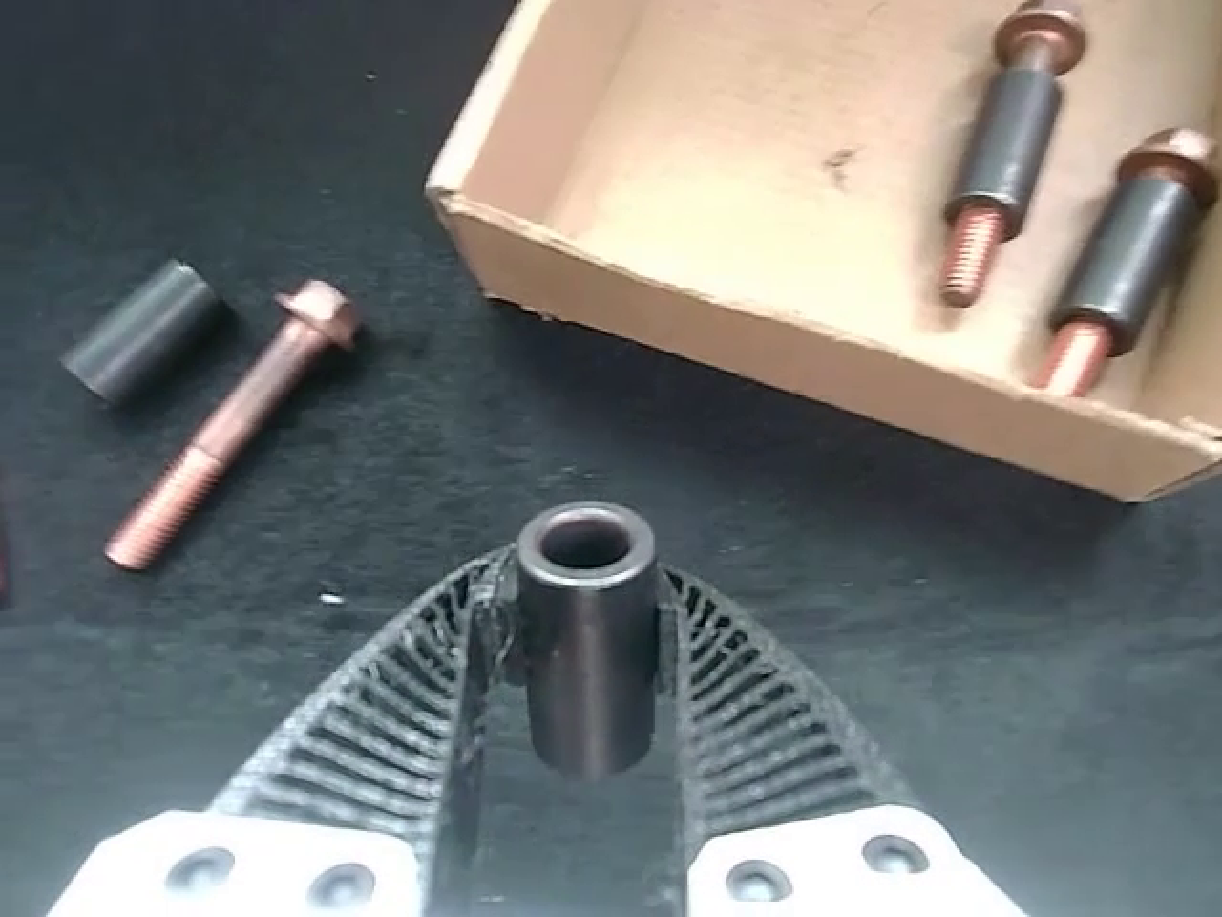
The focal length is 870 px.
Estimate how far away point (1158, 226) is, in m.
0.171
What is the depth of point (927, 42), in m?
0.209
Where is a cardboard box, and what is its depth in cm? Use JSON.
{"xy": [764, 329], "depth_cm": 16.1}
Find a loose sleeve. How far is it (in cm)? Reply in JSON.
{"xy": [142, 329], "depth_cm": 19.2}
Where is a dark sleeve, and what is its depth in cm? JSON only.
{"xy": [587, 640], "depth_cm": 10.9}
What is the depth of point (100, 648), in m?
0.185
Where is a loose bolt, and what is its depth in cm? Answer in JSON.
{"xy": [231, 430], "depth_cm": 18.9}
